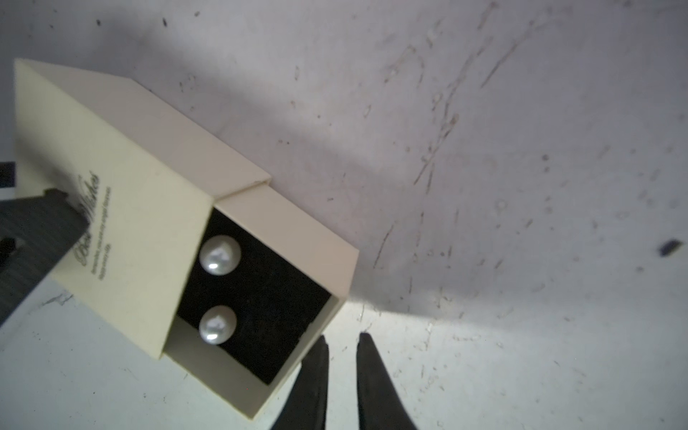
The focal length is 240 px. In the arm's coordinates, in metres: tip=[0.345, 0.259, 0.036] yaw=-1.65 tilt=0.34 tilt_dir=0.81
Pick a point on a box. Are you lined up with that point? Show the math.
Box: pixel (163, 189)
Where the gripper would land: (352, 314)
Error right in the image: about -0.056 m
Error up in the image: about 0.060 m
Image right, in the arm's axes = (cos(yaw), sin(yaw)) = (cos(-1.65), sin(-1.65)) = (-0.079, -0.997)
Image up, in the arm's axes = (-sin(yaw), cos(yaw)) = (0.997, -0.079)
Move = error right * image right + error up * image up = -0.056 * (-0.079, -0.997) + 0.060 * (0.997, -0.079) = (0.064, 0.051) m
Target = tip + move = (0.345, 0.259) + (0.064, 0.051) = (0.409, 0.310) m
Length of the move = sqrt(0.064^2 + 0.051^2) = 0.082 m
Lined up (within 0.02 m)? 0.082 >= 0.02, so no
